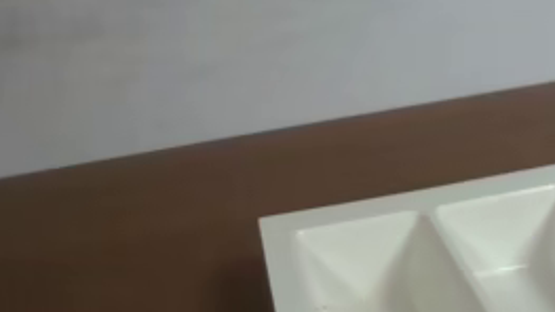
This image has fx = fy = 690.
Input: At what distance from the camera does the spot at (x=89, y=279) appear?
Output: 461mm
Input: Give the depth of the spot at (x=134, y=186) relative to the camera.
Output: 577mm
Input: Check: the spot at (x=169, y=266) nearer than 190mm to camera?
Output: nope
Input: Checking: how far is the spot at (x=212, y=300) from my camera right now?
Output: 426mm
